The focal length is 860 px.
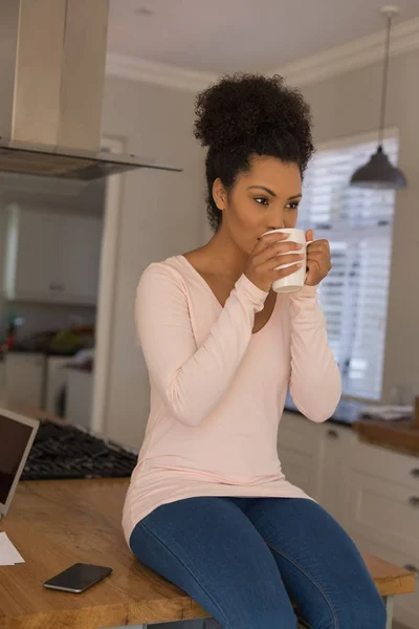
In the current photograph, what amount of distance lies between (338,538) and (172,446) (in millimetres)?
336

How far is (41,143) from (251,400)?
1.53 meters

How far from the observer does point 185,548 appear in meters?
1.40

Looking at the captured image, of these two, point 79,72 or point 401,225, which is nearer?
point 79,72

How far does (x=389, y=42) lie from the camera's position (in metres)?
4.20

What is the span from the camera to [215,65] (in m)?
5.06

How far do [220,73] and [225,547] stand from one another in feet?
14.0

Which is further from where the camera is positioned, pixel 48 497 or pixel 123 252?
pixel 123 252

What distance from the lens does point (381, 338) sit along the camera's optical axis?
4309 mm

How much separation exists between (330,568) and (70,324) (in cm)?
728

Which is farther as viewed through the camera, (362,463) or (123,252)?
(123,252)

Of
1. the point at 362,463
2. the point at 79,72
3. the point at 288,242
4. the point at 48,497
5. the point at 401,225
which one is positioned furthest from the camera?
the point at 401,225

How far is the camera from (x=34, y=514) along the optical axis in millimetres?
1893

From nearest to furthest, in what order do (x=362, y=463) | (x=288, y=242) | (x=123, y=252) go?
(x=288, y=242) → (x=362, y=463) → (x=123, y=252)

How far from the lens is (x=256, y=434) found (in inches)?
62.4

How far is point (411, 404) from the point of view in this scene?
391 centimetres

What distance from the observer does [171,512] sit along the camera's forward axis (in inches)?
57.4

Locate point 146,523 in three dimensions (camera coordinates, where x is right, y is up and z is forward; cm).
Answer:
(-11, -36, 148)

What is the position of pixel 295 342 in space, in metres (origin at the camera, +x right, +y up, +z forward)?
(0.16, -0.05, 1.61)

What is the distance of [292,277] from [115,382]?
12.7ft

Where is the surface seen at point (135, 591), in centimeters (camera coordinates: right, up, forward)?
(-12, -46, 141)

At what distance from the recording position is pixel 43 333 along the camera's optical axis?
8.31 m

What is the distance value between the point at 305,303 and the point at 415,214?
2.65 meters
